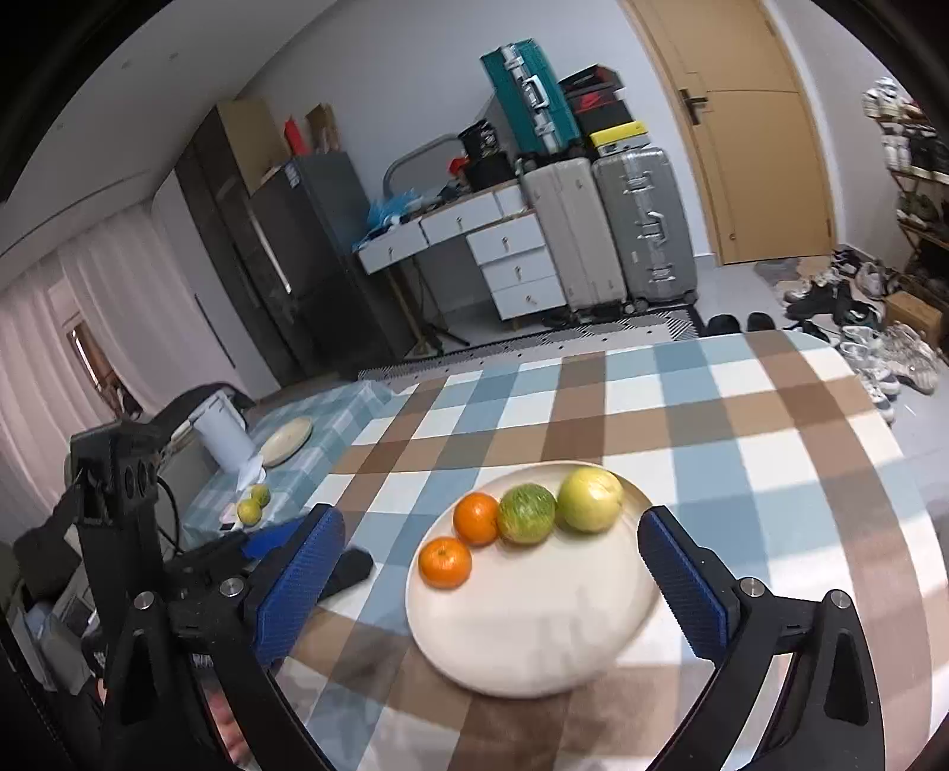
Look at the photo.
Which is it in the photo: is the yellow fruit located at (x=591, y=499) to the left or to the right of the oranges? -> Right.
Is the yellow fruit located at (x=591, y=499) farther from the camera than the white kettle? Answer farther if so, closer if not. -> Closer.
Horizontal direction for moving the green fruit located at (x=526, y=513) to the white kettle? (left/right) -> Left.
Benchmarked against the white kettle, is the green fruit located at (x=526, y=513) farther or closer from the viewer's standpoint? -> Closer.
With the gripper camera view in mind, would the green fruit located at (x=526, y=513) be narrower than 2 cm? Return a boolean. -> False
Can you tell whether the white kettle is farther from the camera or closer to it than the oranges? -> Farther.
